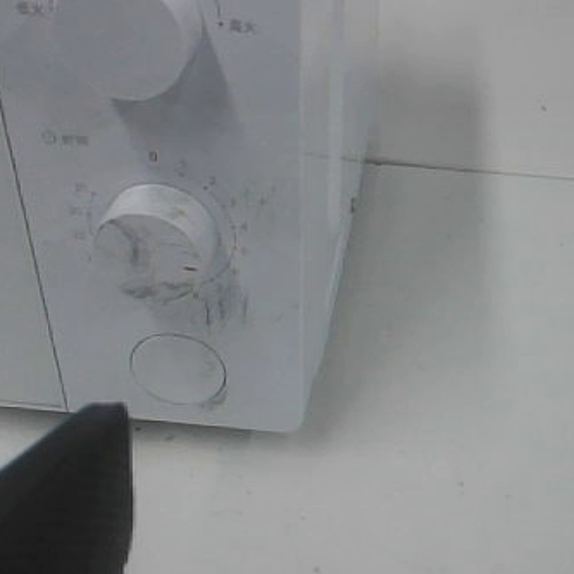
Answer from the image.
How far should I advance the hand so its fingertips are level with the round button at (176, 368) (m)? approx. 0.184 metres
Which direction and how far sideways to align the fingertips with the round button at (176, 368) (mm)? left: 72 millimetres
